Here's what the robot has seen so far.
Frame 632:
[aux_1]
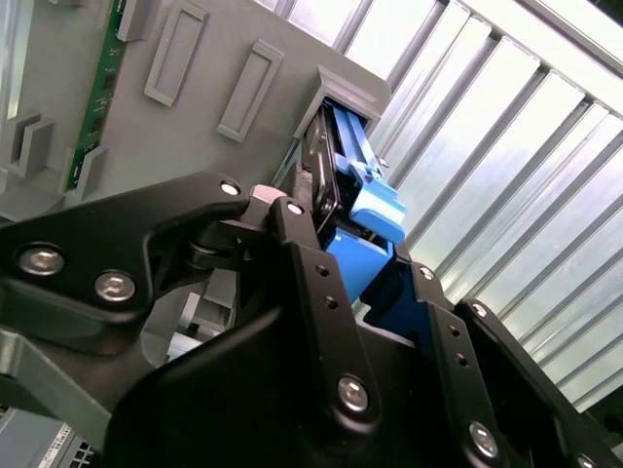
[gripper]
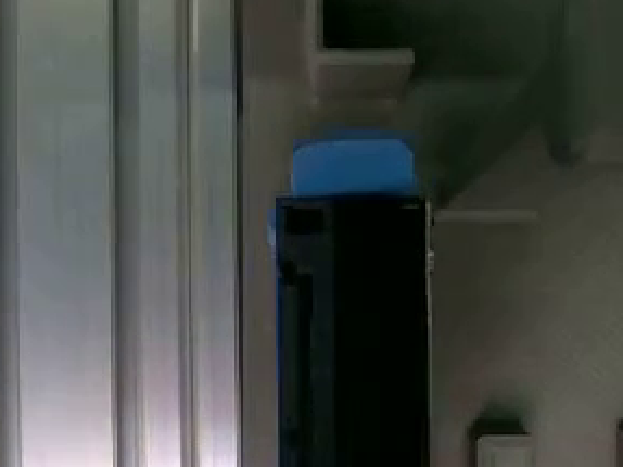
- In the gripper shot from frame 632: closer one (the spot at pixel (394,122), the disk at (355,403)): disk at (355,403)
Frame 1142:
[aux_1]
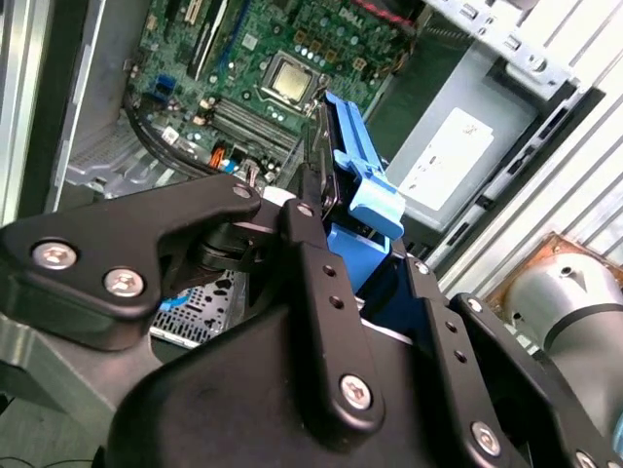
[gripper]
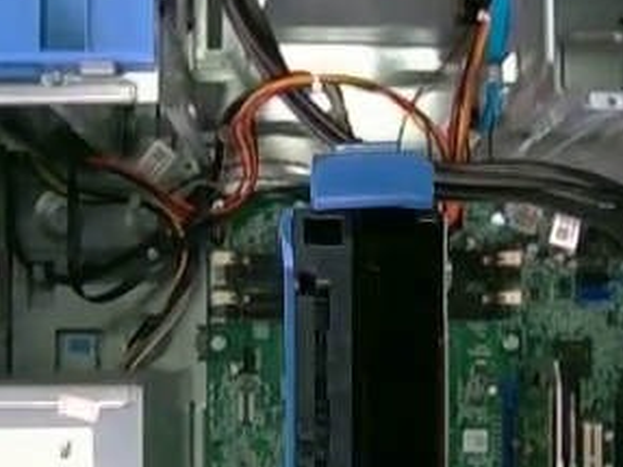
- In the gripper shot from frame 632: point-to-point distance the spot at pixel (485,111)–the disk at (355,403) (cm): 17.6
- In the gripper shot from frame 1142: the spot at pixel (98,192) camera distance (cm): 45.5
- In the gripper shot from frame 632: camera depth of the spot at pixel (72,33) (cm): 28.5
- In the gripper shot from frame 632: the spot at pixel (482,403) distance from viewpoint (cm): 26.6
